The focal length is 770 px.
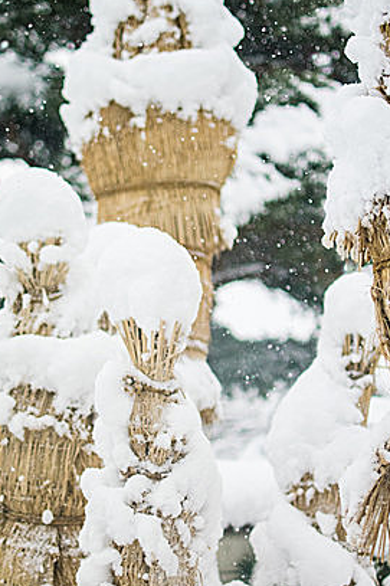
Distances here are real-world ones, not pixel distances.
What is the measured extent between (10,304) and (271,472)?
64.0 inches

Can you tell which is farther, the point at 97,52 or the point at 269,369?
the point at 269,369

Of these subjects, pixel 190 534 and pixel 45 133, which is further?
pixel 45 133

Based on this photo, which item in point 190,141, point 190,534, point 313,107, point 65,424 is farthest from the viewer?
point 313,107

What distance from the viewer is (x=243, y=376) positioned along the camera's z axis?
4.59 meters

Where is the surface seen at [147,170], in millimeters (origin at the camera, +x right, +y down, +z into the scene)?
(-108, -276, 1756)

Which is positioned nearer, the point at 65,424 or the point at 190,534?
the point at 190,534

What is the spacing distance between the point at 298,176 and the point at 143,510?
7.82 feet

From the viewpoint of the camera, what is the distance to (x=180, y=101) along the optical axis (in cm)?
172

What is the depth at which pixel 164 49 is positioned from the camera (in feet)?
5.96

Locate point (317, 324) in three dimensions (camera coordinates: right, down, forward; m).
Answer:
(0.62, 0.16, 3.90)

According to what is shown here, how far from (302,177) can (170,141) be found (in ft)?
5.15

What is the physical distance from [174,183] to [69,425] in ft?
2.09

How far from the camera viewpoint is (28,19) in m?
2.81

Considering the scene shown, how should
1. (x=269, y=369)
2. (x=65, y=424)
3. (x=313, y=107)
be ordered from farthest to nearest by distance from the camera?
(x=269, y=369)
(x=313, y=107)
(x=65, y=424)

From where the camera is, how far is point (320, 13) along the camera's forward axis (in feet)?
9.07

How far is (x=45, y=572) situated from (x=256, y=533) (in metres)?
0.57

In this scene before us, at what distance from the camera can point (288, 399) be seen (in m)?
1.80

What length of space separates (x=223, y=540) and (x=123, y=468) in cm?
157

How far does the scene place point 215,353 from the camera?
468 centimetres

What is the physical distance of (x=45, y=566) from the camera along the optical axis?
1364 millimetres

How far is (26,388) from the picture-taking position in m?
1.39

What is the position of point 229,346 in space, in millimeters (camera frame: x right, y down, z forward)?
(207, 320, 4619)
